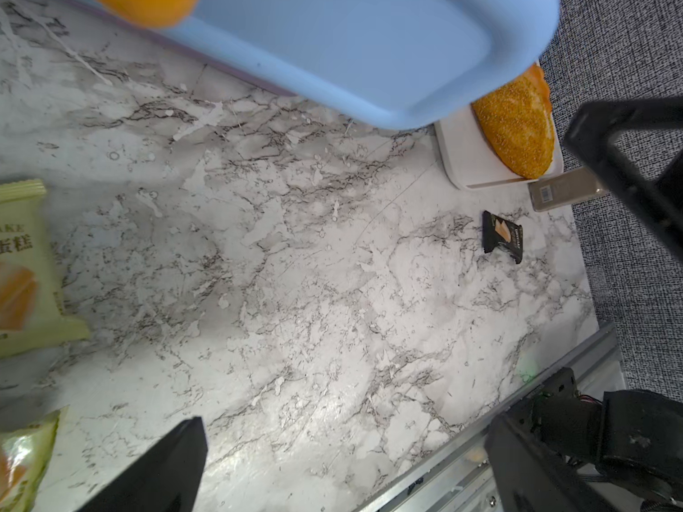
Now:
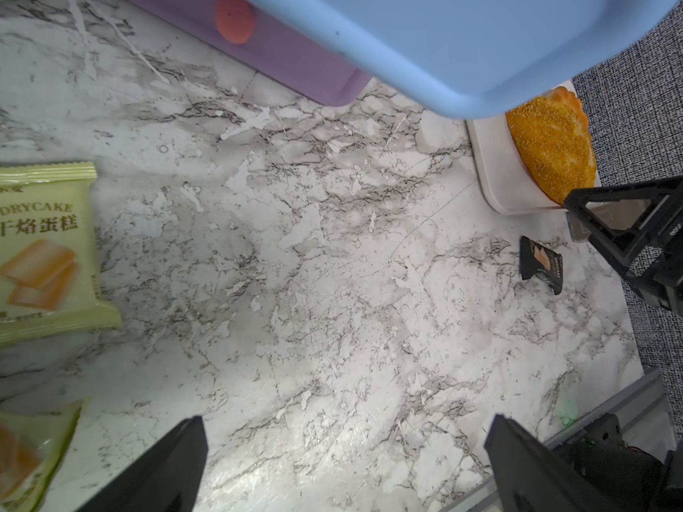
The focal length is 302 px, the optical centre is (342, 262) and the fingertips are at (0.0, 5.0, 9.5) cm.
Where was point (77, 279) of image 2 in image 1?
[39, 297]
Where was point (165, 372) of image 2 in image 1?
[139, 375]
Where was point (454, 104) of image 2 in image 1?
[382, 119]
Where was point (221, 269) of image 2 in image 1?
[186, 272]
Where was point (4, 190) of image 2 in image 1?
out of view
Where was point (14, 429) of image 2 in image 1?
out of view
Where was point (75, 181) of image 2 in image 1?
[24, 199]
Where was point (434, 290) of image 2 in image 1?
[399, 271]
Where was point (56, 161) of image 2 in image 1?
[0, 181]
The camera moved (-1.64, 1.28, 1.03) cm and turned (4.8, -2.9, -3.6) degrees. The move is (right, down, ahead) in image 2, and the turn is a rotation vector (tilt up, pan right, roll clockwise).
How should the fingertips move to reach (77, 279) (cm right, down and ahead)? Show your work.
In image 1: (39, 297)
Lens distortion: small
Without the rotation = (39, 297) rotated by (-4.8, 2.9, 3.6) degrees = (63, 303)
Shift in y = 303 - 279 = 24 px
Pixels from centre = 303 - 262 = 41 px
Depth = (focal length * move down - pixels from centre * move ahead) / shift = (302 * 1.28 - 41 * 1.03) / 24 = (386.56 - 42.23) / 24 = 344.33 / 24 = 14.3 cm
Right of the camera = (x - centre x) * depth / focal length = (77 - 342) * 14.3 / 302 = -12.5 cm
Down from the camera = (y - centre y) * depth / focal length = (279 - 262) * 14.3 / 302 = 0.8 cm
Offset = (right, down, depth) - fingertips = (-12.5, 0.8, 14.3) - (0.0, 5.0, 9.5) = (-12.5, -4.2, 4.8) cm
If I closed now, would that point be between the fingertips? no
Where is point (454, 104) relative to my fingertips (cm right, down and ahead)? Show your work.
In image 1: (382, 119)
Lens distortion: small
Without the rotation = (382, 119) rotated by (-4.8, 2.9, 3.6) degrees = (404, 151)
Shift in x = 404 - 454 = -50 px
Pixels from centre = 404 - 342 = 62 px
Depth = (focal length * move right - pixels from centre * move ahead) / shift = (302 * (-1.64) - 62 * 1.03) / (-50) = (-495.28 - 63.86) / (-50) = -559.14 / (-50) = 11.2 cm
Right of the camera: about 4.2 cm
Down from the camera: about -5.5 cm
Offset = (right, down, depth) - fingertips = (4.2, -5.5, 11.2) - (0.0, 5.0, 9.5) = (4.2, -10.5, 1.7) cm
If I closed now, would that point be between the fingertips? no
